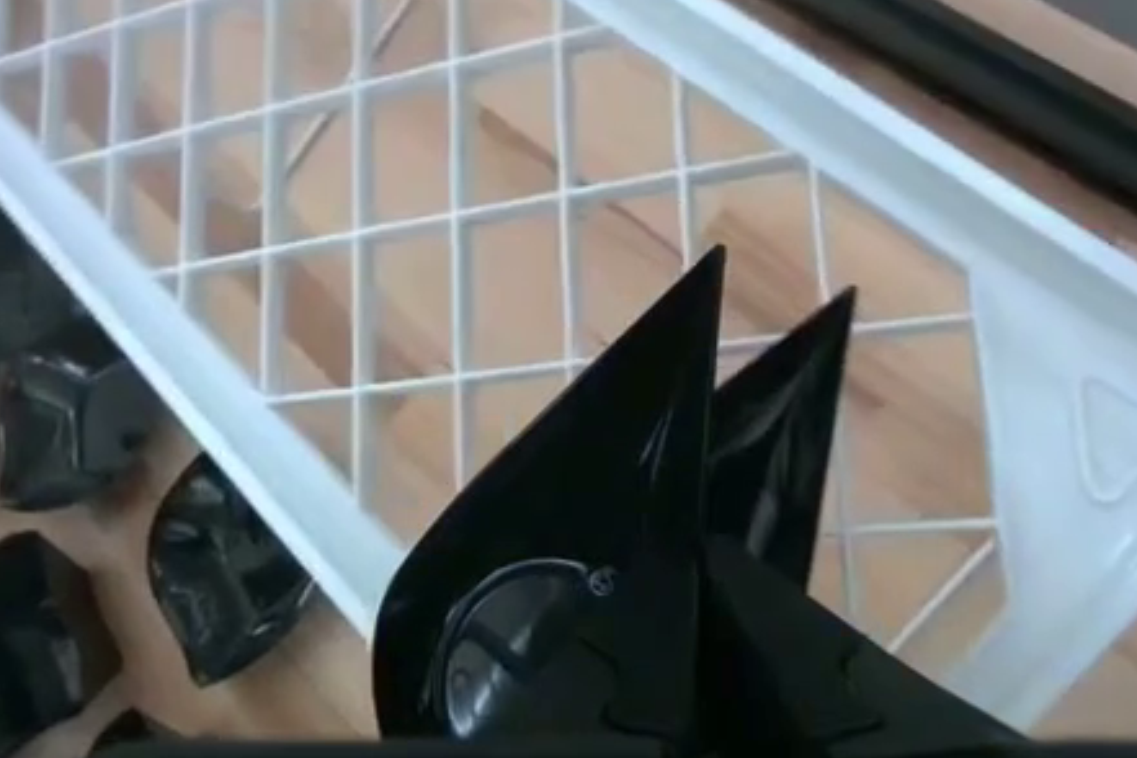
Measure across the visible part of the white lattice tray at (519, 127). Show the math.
True span ≈ 14.1 cm
Opposite edges: (340, 607), (718, 4)
Apparent span = sqrt((718 - 340)^2 + (607 - 4)^2) = 712 px
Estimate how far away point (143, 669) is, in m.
0.374
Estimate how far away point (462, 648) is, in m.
0.113
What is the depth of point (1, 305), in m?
0.405
